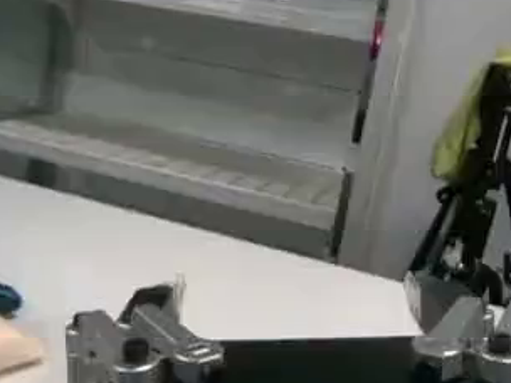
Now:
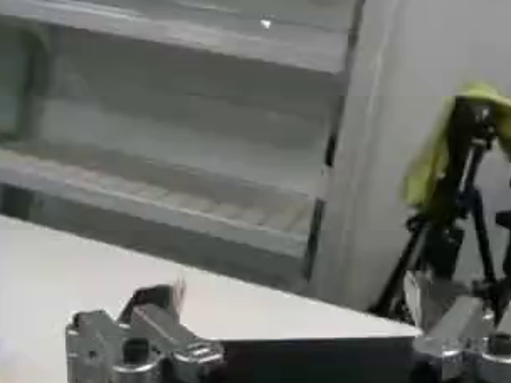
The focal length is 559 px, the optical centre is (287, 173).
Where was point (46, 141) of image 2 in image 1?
[71, 115]
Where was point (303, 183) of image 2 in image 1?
[330, 155]
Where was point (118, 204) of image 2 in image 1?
[144, 176]
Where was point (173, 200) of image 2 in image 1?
[199, 173]
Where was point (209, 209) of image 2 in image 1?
[235, 181]
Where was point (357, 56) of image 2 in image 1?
[387, 21]
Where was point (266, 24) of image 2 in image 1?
out of view
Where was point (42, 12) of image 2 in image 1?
out of view
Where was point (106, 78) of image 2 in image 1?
[129, 50]
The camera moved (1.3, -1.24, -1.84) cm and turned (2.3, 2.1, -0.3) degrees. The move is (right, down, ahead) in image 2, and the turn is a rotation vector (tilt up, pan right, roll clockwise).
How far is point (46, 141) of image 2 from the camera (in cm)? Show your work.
Match in image 1: (71, 115)
Lens distortion: small
With the camera's turn undone = (71, 115) rotated by (-2.3, -2.1, 0.3) degrees = (48, 136)
Parallax in y = 136 - 141 = -5 px, too small to triangulate
Estimated depth ~ 155.9 cm
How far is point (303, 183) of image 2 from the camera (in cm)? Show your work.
Match in image 1: (330, 155)
Lens distortion: small
With the camera's turn undone = (330, 155) rotated by (-2.3, -2.1, 0.3) degrees = (309, 178)
Parallax in x = 309 - 303 = 6 px, too small to triangulate
Estimated depth ~ 145.1 cm
